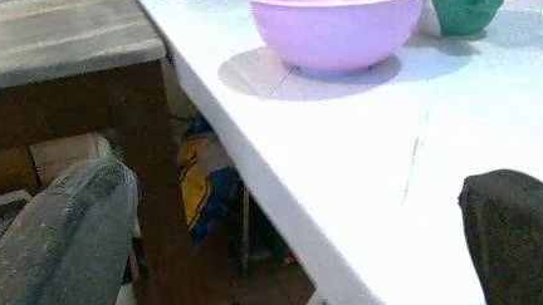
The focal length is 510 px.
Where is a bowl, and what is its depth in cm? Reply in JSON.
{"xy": [329, 20], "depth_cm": 34.0}
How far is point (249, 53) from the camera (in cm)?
47.7
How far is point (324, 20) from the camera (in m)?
0.34
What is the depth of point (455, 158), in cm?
28.9
